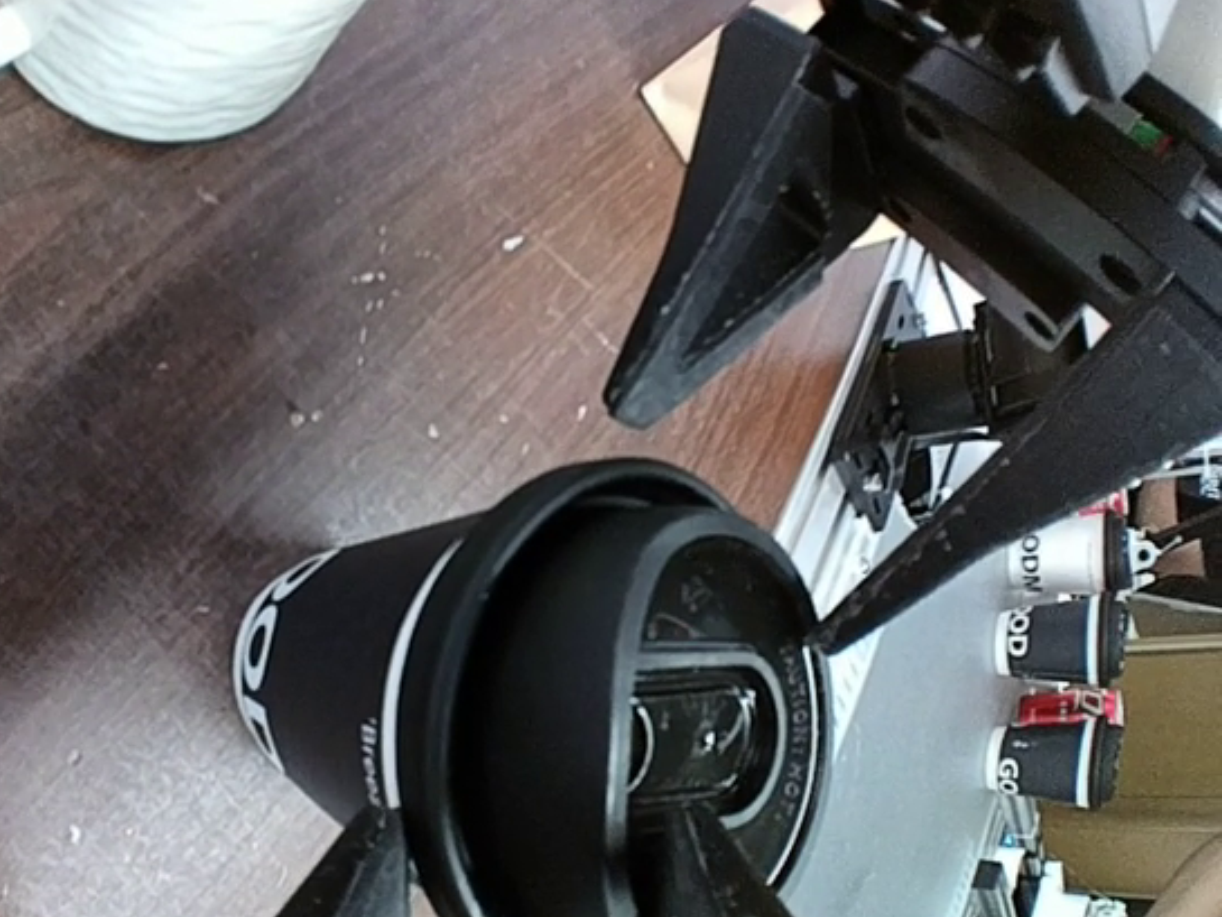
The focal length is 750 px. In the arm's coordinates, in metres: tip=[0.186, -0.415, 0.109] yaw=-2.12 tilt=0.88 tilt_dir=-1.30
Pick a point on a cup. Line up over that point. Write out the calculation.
Cup: pixel (169, 16)
Where the gripper would land: (533, 843)
Error right in the image ≈ -0.053 m
Error up in the image ≈ 0.148 m
Image right, in the arm's axes = (cos(yaw), sin(yaw)) = (cos(-2.12), sin(-2.12)) = (-0.522, -0.853)
Image up, in the arm's axes = (-sin(yaw), cos(yaw)) = (0.853, -0.522)
Move = error right · image right + error up · image up = -0.053 · (-0.522, -0.853) + 0.148 · (0.853, -0.522) = (0.154, -0.032) m
New position = tip + move = (0.186, -0.415) + (0.154, -0.032) = (0.340, -0.447) m
Length of the move = √(0.154² + (-0.032)²) = 0.157 m
Lined up before moving (within 0.02 m)? 0.157 ≥ 0.02, so no
